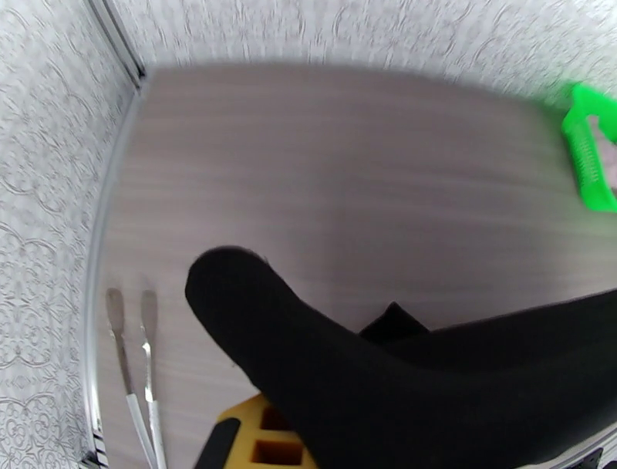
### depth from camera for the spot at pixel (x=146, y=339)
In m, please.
Approximately 0.358 metres

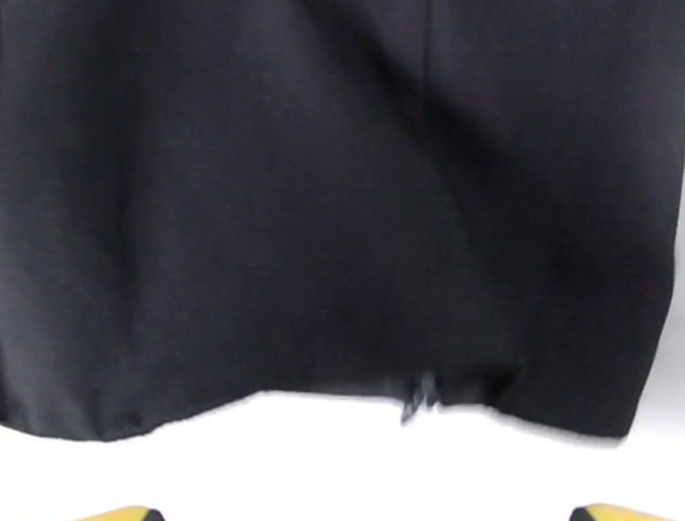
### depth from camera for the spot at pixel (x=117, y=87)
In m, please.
Approximately 0.174 metres

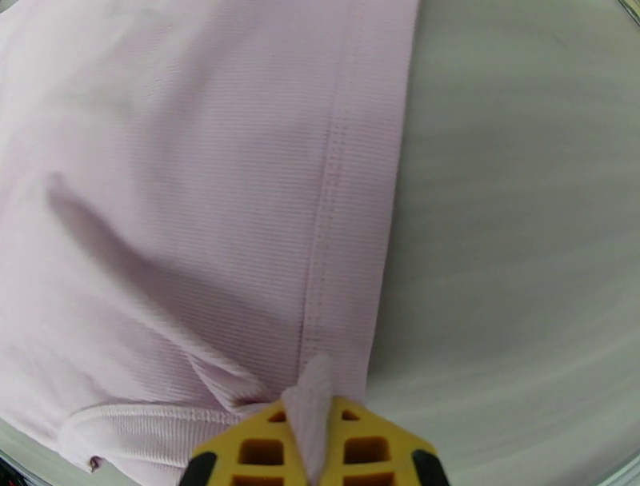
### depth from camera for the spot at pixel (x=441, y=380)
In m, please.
Approximately 0.119 metres

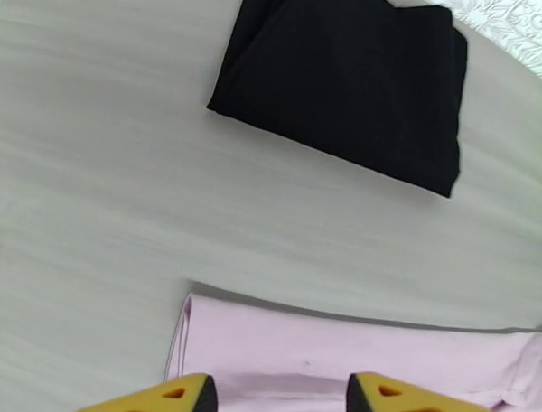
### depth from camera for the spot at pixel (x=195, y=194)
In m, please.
Approximately 0.271 metres

